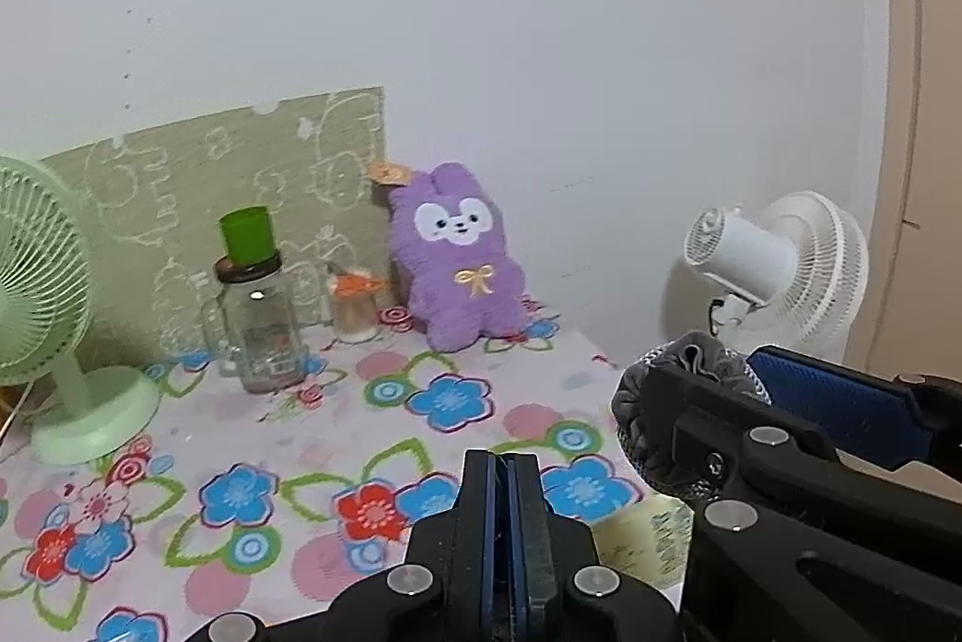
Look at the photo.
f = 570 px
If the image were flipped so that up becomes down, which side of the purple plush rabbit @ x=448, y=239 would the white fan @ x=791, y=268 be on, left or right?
right
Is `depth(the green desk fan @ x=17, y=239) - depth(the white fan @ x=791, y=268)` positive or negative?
negative
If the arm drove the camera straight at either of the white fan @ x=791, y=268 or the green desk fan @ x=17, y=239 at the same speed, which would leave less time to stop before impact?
the green desk fan
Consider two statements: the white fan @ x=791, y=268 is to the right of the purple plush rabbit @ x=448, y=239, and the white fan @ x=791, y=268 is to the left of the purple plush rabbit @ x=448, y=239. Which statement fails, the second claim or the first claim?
the second claim
